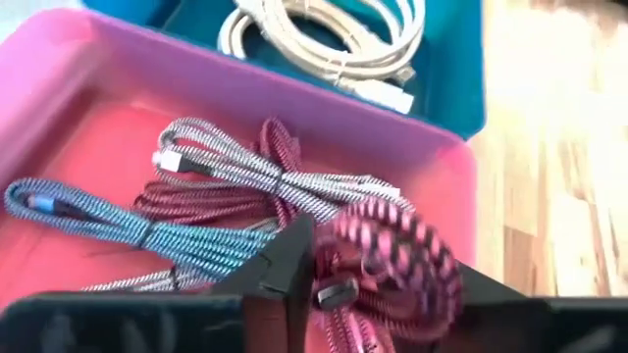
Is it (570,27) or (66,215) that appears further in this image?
(570,27)

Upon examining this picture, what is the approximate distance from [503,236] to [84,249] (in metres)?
0.280

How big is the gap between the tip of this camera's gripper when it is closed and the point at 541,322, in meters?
0.075

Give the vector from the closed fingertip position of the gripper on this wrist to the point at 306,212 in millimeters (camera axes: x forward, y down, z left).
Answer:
(71, 0, 16)

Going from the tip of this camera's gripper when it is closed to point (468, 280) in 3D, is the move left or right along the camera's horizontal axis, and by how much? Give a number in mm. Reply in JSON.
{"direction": "right", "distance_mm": 20}

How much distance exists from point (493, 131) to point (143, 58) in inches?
11.16

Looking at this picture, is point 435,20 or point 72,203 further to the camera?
point 435,20

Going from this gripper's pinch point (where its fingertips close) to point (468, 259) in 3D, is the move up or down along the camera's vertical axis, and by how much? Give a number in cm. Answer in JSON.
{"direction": "down", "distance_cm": 2.1}

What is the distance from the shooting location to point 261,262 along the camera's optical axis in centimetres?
7.1

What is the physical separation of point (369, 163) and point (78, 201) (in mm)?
172

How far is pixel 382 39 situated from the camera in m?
0.299

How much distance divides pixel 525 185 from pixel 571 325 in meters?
0.275

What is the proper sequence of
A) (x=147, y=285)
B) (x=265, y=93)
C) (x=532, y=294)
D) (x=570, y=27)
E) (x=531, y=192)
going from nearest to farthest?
(x=147, y=285)
(x=265, y=93)
(x=532, y=294)
(x=531, y=192)
(x=570, y=27)

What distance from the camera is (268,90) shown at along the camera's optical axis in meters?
0.190

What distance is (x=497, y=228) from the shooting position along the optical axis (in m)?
0.242

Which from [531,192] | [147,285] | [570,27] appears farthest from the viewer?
[570,27]

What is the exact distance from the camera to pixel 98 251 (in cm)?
17.8

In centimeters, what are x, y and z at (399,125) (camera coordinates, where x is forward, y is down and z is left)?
(18.7, -3.2, -4.9)

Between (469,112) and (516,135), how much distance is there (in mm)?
108

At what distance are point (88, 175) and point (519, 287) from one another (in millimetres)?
298

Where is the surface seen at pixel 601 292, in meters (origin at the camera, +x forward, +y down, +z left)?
(0.235, 0.085, -0.213)

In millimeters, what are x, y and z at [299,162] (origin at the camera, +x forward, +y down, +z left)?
(197, -11, 10)

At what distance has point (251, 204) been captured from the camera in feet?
0.619

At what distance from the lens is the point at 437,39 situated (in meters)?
0.313

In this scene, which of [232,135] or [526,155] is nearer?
[232,135]

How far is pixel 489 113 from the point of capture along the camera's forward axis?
0.975ft

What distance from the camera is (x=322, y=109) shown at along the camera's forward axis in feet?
0.628
